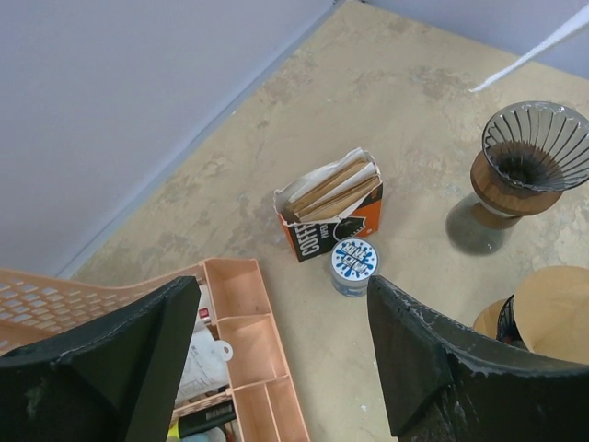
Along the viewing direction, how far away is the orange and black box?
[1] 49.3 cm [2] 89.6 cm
1
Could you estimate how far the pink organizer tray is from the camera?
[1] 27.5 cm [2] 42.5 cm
2
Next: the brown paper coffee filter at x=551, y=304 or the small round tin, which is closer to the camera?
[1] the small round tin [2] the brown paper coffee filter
2
